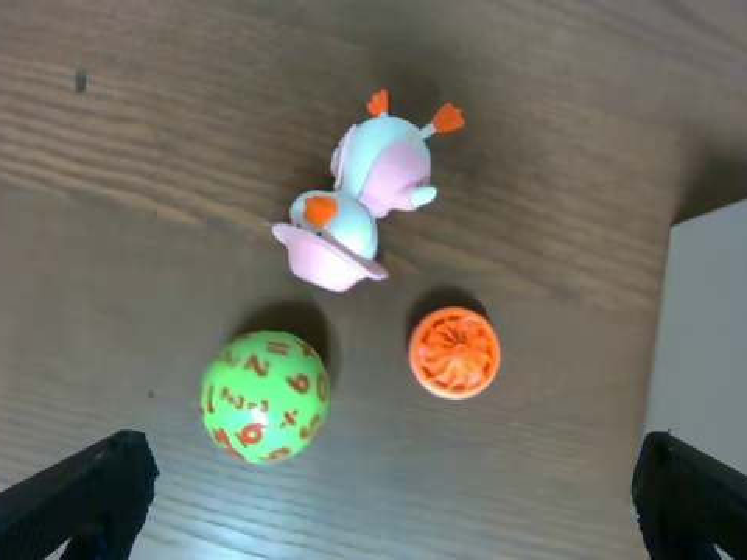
Report the point-to-point distance between the green numbered ball located at 265,383 and the pink duck toy located at 378,165. Give it in meters.

0.127 meters.

Confirm or deny: the green numbered ball is wider than 0.02 meters. Reply YES or NO.

YES.

Please report the distance between the lens and the pink duck toy. Give it in meters.

0.271 meters.

How far is the green numbered ball from me, looking through this camera, in meters?

0.232 meters.

